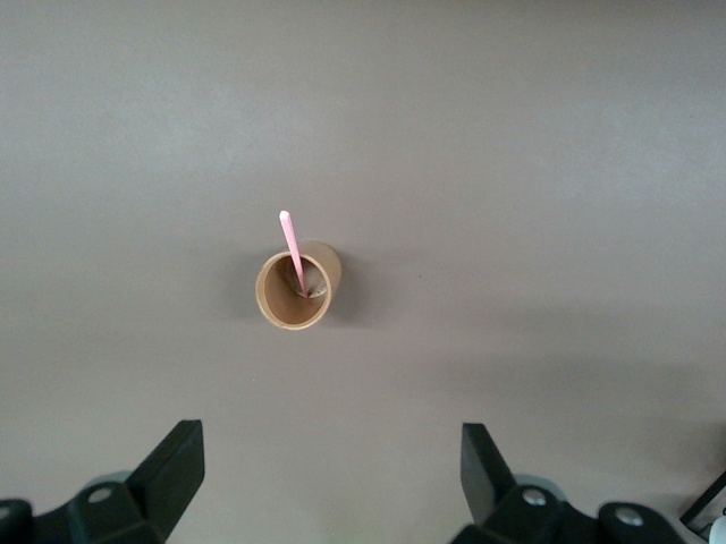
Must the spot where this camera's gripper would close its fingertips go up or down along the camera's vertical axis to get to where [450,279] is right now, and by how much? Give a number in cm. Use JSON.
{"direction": "up", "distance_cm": 5.2}

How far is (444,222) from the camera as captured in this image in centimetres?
56.0

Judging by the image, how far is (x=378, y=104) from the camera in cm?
53.7

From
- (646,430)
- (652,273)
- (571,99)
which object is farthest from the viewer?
(646,430)

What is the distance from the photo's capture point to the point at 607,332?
1.898ft

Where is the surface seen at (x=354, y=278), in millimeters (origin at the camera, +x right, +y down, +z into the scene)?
(-15, 6, 578)

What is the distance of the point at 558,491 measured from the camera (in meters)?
0.623

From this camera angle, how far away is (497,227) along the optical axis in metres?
0.559

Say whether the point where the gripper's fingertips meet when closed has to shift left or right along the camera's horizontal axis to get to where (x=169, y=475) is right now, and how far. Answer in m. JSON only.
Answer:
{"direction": "left", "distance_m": 0.044}

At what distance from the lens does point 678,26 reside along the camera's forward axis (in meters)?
0.510

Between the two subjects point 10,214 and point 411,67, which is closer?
point 411,67

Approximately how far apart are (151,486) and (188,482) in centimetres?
2.6

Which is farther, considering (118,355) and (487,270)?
(118,355)

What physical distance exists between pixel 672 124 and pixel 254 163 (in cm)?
51.6

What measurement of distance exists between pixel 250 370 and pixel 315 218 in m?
0.230

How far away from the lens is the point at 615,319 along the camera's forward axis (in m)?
0.575

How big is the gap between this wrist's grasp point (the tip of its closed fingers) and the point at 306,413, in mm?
477

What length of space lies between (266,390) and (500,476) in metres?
0.538

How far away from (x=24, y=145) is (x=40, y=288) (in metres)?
0.189

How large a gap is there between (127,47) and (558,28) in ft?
1.715

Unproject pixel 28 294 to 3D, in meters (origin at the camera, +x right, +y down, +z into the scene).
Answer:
(-0.464, 0.028, 0.599)

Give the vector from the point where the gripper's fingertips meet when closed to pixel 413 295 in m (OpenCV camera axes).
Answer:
(0.073, -0.031, 0.415)

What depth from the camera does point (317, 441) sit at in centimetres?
62.3

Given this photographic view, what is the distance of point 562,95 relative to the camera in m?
0.528

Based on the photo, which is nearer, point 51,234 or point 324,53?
point 324,53

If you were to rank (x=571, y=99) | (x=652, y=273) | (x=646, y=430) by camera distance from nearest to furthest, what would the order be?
(x=571, y=99) < (x=652, y=273) < (x=646, y=430)

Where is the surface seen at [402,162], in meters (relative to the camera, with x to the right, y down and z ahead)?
(0.045, -0.139, 0.549)
